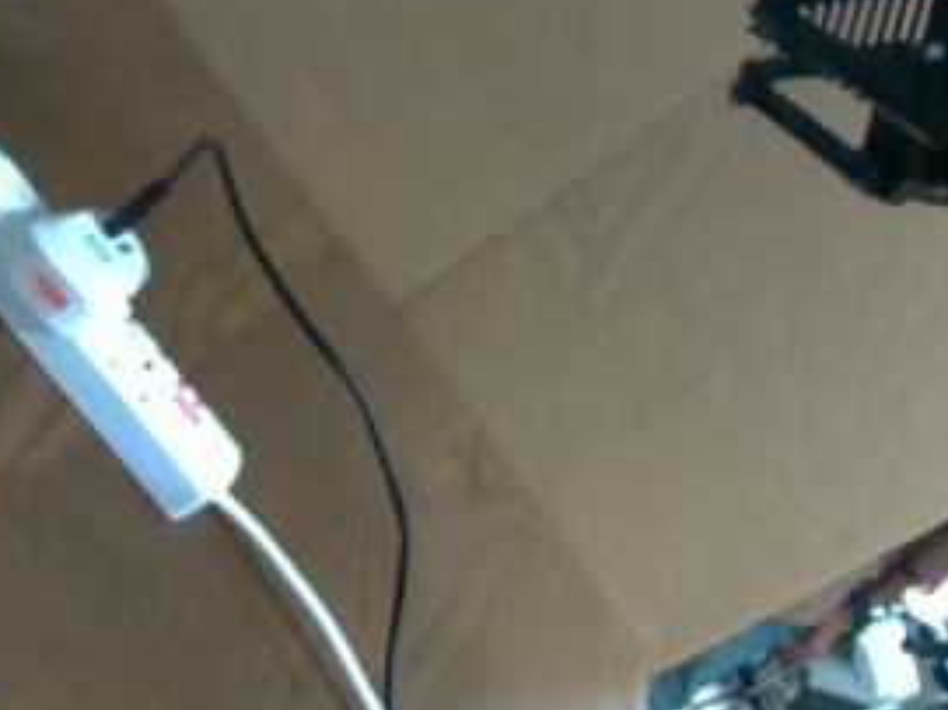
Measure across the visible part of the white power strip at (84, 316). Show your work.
Real size ≈ 6.7 cm
Edge pixels: (37, 357), (146, 264)
Size in pixels = √((146 - 37)² + (357 - 264)²) = 143 px
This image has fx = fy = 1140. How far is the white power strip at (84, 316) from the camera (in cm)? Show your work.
Depth = focal length · real size / size in pixels = 1140 · 6.7 / 143 = 53.4 cm
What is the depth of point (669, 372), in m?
0.954
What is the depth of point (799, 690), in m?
2.861
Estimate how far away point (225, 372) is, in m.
0.689
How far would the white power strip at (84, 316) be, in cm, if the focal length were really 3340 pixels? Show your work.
Depth = focal length · real size / size in pixels = 3340 · 6.7 / 143 = 156.5 cm
